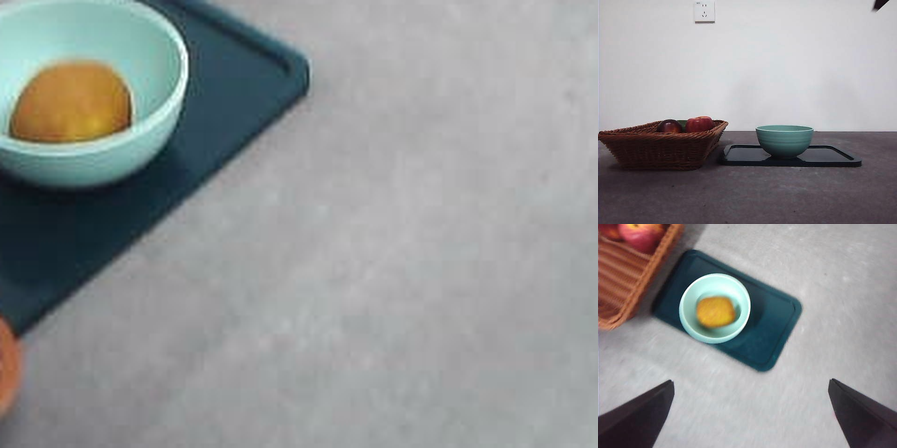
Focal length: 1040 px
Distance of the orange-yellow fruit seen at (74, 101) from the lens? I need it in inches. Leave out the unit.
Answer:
21.3
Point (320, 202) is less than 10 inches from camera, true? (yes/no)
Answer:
no
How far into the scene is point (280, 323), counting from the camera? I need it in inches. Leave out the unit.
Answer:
20.3
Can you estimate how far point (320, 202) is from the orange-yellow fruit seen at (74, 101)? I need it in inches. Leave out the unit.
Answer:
5.4
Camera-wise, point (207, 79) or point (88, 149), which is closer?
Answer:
point (88, 149)
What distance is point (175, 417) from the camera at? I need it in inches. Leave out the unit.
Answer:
18.9
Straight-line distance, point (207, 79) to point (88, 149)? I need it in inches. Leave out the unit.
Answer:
5.2
